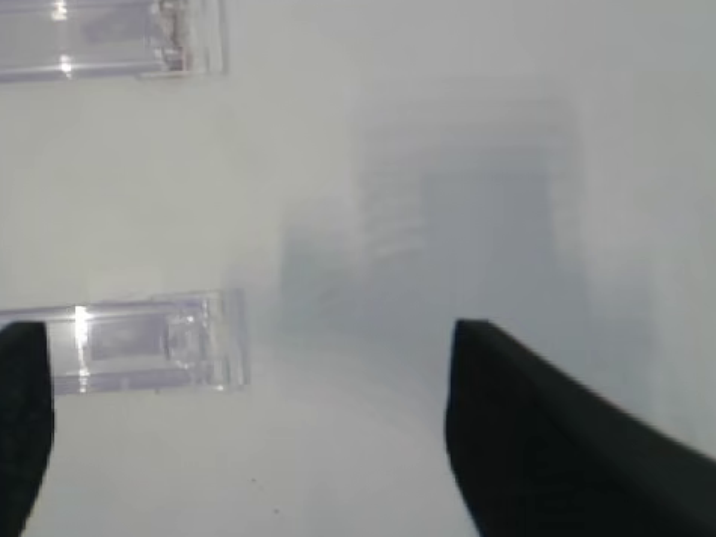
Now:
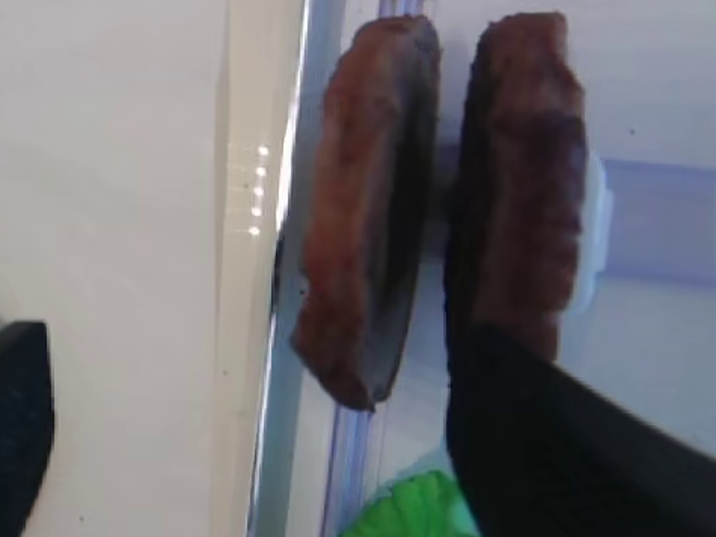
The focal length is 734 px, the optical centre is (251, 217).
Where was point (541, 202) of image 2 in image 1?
out of view
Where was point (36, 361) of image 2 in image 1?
on the gripper
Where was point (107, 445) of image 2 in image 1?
out of view
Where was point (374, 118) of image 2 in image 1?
out of view
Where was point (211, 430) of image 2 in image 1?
out of view
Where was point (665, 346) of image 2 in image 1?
[18, 127]
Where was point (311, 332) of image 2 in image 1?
out of view
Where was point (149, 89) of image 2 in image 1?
out of view
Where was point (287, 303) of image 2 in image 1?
out of view
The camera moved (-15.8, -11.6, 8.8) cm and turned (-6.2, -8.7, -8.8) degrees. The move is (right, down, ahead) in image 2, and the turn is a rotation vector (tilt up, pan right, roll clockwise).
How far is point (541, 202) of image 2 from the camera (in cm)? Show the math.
In image 1: out of view, so can't triangulate
Depth by eye ~ 12.5 cm
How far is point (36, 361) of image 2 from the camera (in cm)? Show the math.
In image 1: it moves with the camera, so can't triangulate
Depth by eye ~ 11.3 cm
